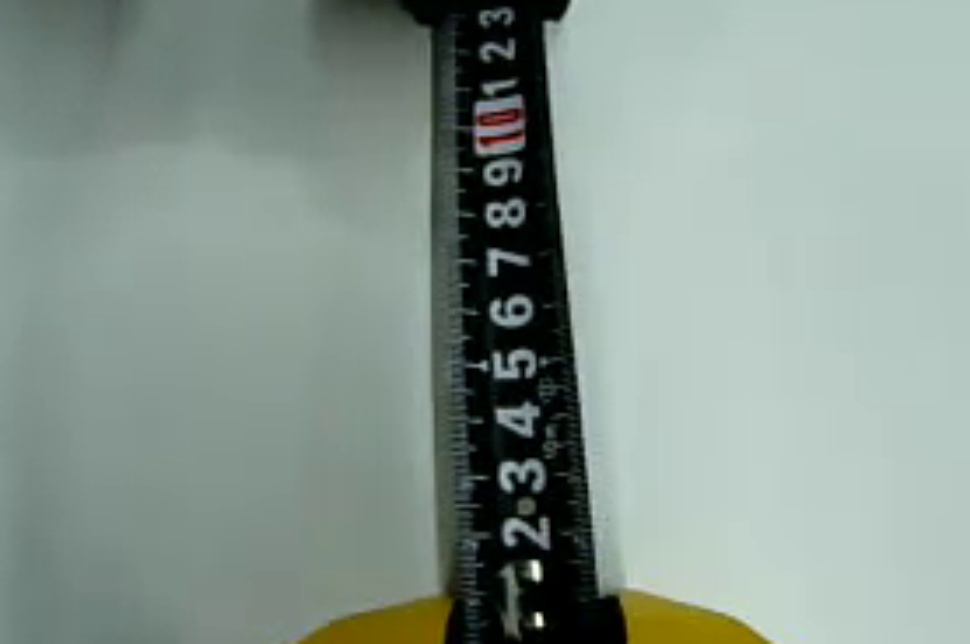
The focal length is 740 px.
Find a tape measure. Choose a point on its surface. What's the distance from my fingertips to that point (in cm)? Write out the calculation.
Where the fingertips would meet: pixel (554, 566), depth ≈ 12.5 cm
Tape measure: pixel (520, 526), depth ≈ 10.9 cm
Ahead = object depth - fingertip depth = 10.9 - 12.5 = -1.6 cm
Right of the fingertips ≈ -0.6 cm
Down from the fingertips ≈ -1.5 cm
Total distance = √(ahead² + right² + down²) = √((-1.6)² + (-0.6)² + (-1.5)²) = 2.3 cm
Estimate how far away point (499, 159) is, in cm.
13.6
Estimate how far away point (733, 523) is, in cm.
13.1
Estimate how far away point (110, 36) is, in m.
0.178
